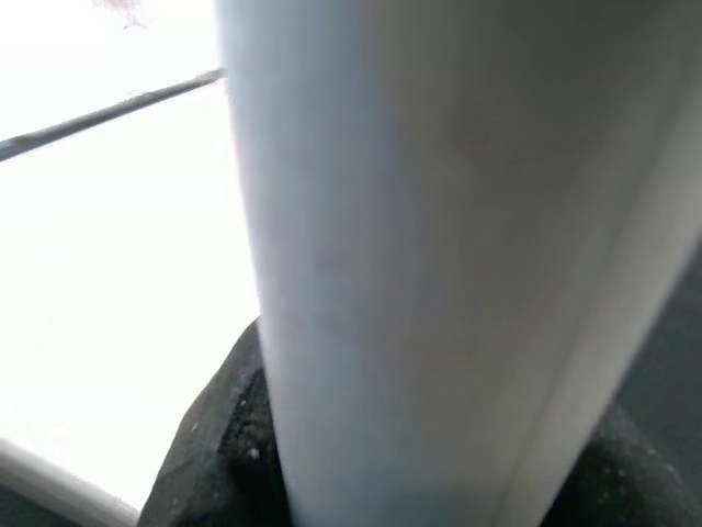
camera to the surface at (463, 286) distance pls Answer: ~4.9cm
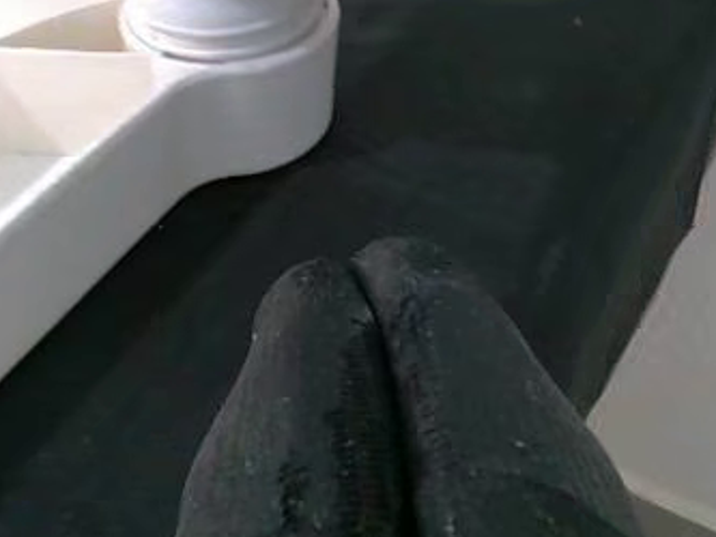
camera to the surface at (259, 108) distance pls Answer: ~22.0cm
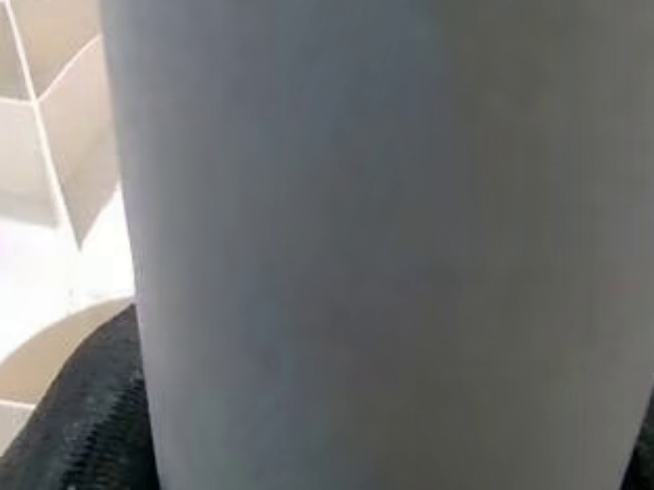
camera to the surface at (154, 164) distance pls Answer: ~5.2cm
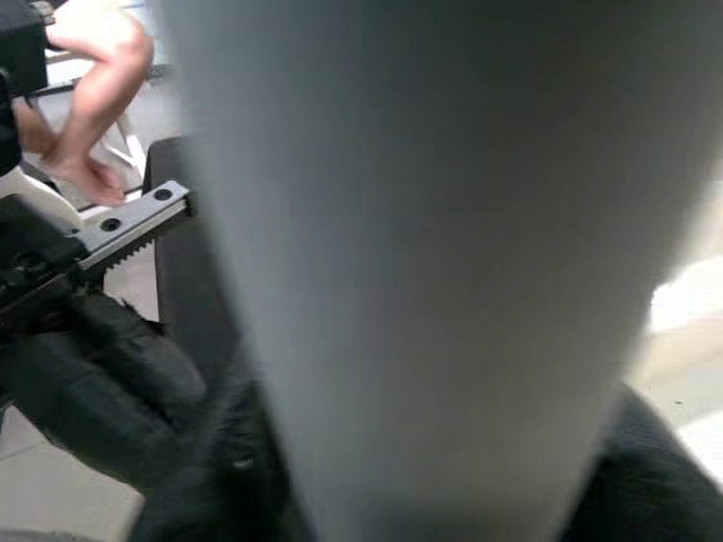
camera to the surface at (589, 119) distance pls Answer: ~4.2cm
